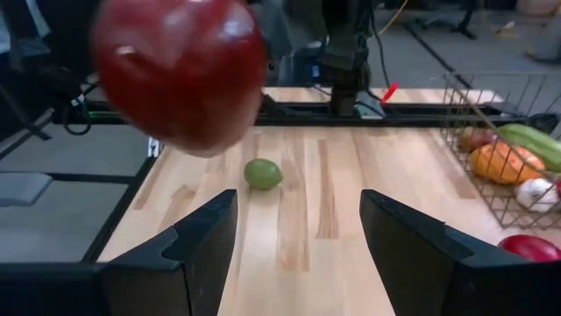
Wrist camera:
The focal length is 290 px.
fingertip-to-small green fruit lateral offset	left 3.6 cm
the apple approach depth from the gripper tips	1.5 cm
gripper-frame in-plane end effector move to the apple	left 4.8 cm; up 4.8 cm
